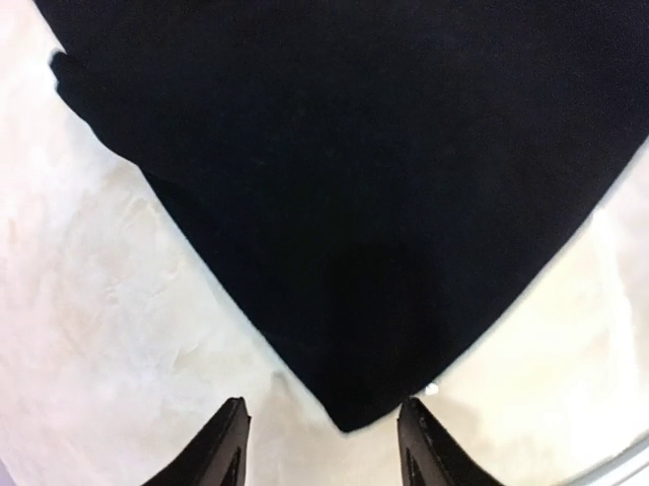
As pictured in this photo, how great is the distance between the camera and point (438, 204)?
12.2 centimetres

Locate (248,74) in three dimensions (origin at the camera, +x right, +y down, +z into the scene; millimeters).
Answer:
(-30, -67, 128)

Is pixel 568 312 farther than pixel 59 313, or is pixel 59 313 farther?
pixel 59 313

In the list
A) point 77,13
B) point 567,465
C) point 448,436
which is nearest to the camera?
point 448,436

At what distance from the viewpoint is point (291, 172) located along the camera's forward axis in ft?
0.42

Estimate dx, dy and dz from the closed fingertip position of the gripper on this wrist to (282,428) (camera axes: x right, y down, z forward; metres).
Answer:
(-0.018, 0.031, 0.041)

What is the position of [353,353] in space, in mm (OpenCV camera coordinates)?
(12, 44, 126)

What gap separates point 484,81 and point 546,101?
29 millimetres

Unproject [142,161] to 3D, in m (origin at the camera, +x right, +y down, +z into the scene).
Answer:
(-0.078, -0.033, 0.134)

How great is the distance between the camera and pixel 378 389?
0.12m

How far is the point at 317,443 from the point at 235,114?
14.3 centimetres

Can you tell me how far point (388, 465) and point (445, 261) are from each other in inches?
3.69

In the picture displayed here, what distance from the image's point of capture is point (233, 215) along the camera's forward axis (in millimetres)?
130

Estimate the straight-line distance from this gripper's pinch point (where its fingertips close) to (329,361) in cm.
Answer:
3.5

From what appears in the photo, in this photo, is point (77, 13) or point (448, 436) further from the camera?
point (77, 13)

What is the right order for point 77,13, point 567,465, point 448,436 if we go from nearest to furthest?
point 448,436 → point 567,465 → point 77,13

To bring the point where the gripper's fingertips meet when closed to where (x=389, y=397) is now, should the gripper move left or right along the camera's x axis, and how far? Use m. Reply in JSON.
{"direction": "right", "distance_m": 0.027}

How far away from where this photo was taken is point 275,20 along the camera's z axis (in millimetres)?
126

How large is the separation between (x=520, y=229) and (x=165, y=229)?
0.14 m

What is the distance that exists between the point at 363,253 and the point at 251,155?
5.6cm

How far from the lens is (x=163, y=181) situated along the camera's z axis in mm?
135

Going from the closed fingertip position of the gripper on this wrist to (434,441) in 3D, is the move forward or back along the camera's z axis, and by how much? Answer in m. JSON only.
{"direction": "back", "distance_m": 0.026}

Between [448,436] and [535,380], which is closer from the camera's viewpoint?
[448,436]

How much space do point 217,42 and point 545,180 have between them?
14.8 cm

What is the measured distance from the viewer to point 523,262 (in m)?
0.12

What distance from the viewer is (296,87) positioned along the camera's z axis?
127 mm

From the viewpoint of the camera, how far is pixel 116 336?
143mm
